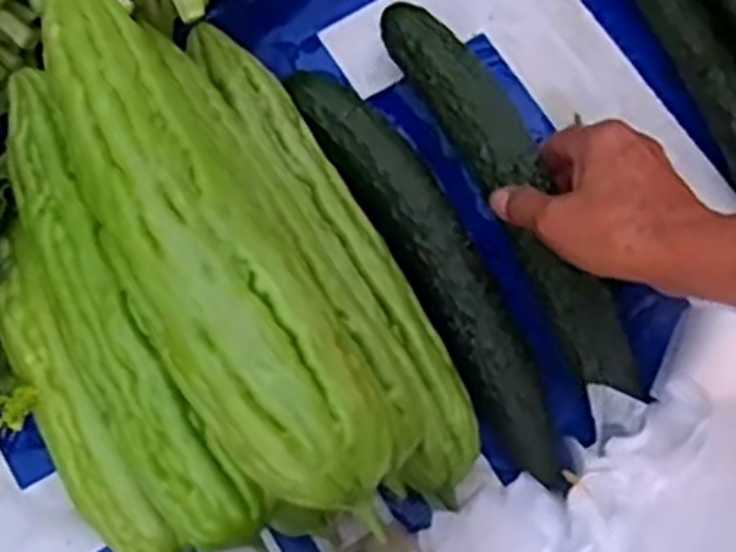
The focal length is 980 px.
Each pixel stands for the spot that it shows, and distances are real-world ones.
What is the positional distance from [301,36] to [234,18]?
0.188ft

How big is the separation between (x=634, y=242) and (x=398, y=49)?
0.204 meters

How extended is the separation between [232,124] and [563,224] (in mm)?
176

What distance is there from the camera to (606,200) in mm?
481

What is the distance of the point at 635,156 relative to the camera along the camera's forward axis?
48.8 centimetres

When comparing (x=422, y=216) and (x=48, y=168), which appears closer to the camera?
(x=48, y=168)

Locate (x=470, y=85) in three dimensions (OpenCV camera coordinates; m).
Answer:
(0.059, -0.110, 0.566)

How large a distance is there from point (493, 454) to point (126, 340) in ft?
0.735

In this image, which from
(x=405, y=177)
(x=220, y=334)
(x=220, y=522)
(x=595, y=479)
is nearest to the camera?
(x=220, y=334)

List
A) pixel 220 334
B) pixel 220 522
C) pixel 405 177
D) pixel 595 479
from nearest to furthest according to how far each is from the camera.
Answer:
pixel 220 334, pixel 220 522, pixel 595 479, pixel 405 177

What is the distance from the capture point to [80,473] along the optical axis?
49.5 cm

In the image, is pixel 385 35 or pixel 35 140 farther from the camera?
pixel 385 35

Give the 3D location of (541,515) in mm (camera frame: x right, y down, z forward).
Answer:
(94, 130, 535)

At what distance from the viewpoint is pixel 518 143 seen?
560 mm

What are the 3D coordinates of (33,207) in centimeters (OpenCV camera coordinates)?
(-16.4, -3.4, 47.3)

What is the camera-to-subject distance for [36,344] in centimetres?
49.9

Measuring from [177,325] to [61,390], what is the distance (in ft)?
0.440

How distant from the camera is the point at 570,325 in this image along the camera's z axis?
1.774ft

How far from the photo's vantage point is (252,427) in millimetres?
389

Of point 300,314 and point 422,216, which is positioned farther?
point 422,216

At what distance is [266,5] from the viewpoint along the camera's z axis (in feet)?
2.117

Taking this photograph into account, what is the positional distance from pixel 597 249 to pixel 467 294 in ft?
0.289

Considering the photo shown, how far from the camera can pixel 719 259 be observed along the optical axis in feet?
1.449
